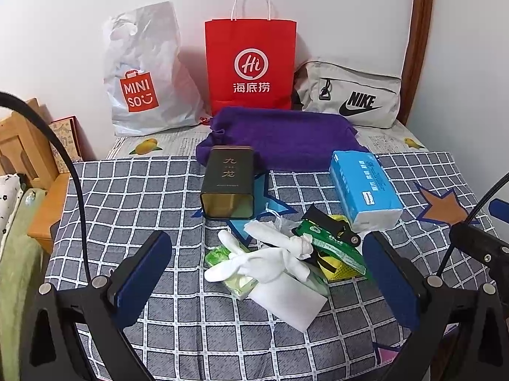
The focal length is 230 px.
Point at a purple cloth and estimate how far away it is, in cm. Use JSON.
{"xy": [286, 140], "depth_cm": 54.2}
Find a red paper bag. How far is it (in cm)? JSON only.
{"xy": [249, 55], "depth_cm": 51.7}
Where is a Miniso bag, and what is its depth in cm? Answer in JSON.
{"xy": [152, 91], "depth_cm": 44.9}
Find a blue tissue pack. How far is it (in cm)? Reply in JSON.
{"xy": [371, 204], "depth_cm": 31.8}
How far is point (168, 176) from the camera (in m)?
0.414
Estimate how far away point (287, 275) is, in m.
0.243
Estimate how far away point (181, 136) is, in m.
0.542
